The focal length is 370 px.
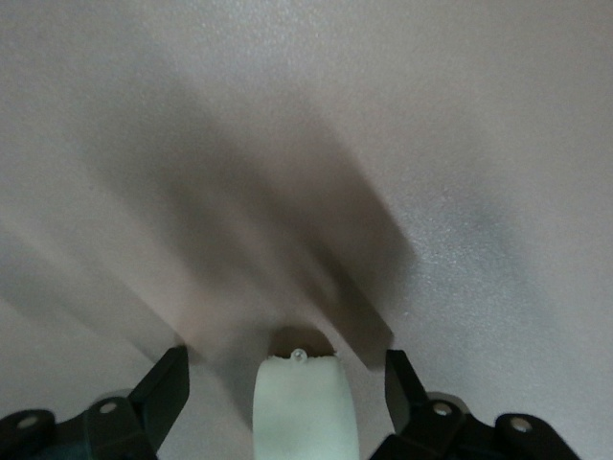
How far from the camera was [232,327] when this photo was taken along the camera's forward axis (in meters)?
0.14

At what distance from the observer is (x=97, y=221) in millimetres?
127

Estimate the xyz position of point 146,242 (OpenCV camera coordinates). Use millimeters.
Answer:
(-58, 3, 130)

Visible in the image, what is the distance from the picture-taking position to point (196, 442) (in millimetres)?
168

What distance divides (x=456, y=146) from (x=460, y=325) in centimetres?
7.2

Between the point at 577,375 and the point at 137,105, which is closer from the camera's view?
the point at 137,105

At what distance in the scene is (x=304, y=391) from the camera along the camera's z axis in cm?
13.3

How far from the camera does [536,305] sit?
14.6cm

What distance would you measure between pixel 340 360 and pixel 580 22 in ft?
0.45

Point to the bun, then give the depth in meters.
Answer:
(299,407), 0.130 meters

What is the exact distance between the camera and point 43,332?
0.14 m

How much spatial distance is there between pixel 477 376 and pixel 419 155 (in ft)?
0.33

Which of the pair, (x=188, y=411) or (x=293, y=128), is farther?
(x=188, y=411)

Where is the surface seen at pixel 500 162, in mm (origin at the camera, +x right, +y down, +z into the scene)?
(64, -24, 124)

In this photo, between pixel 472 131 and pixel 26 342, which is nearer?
pixel 472 131

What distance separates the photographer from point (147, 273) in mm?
135

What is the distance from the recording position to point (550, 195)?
0.423ft

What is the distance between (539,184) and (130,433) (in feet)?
0.48
